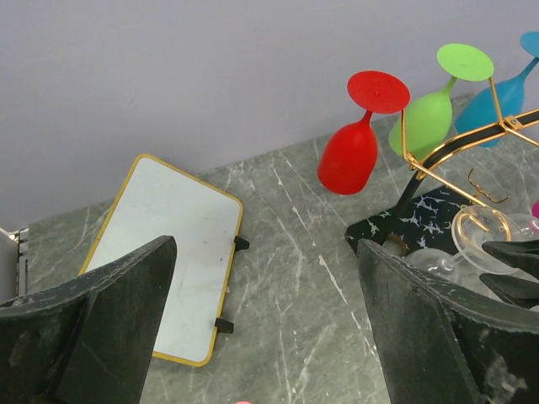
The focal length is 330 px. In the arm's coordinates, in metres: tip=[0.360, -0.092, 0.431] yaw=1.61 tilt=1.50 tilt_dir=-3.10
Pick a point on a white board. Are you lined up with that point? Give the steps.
White board: at (162, 201)
Going straight down, the gripper lands at: (273, 381)
Gap right in the picture ≈ -0.184 m
Gap up in the picture ≈ 0.247 m
Picture right, in the arm's axes = (cos(yaw), sin(yaw)) = (cos(1.61), sin(1.61)) = (-0.039, 0.999)
Picture up, in the arm's axes = (-sin(yaw), cos(yaw)) = (-0.999, -0.039)
Move = gap right × picture right + gap up × picture up = -0.184 × (-0.039, 0.999) + 0.247 × (-0.999, -0.039) = (-0.240, -0.193) m
Goal = tip + move = (0.360, -0.092) + (-0.240, -0.193) = (0.120, -0.285) m
Length of the move = √((-0.240)² + (-0.193)²) = 0.308 m
Lined up (within 0.02 m)? 0.308 ≥ 0.02, so no
